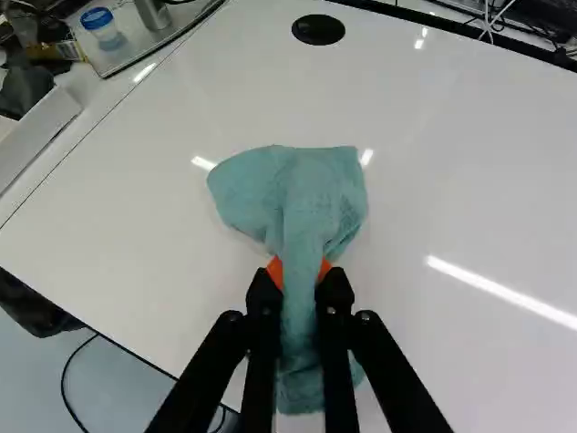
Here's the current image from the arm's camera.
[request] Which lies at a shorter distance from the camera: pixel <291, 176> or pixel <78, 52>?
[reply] Pixel <291, 176> is nearer the lens.
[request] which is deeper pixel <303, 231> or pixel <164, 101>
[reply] Pixel <164, 101> is further.
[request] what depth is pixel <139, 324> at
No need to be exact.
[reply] Looks like 19 centimetres.
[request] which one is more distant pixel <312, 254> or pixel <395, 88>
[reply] Pixel <395, 88> is further.
